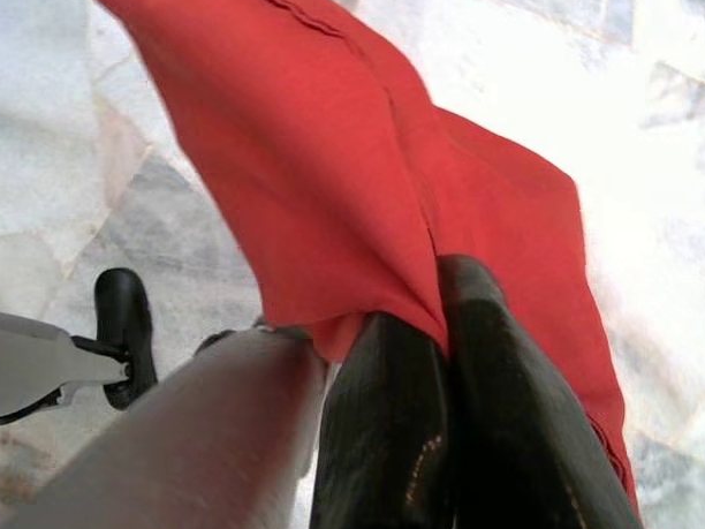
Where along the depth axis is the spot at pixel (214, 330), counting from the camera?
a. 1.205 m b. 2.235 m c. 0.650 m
c.
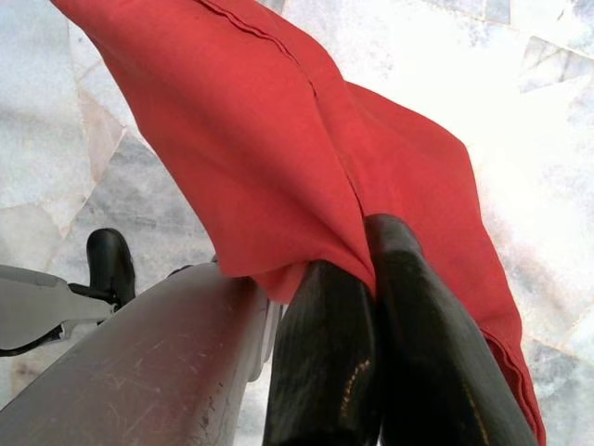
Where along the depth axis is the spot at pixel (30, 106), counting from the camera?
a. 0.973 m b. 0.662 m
b.
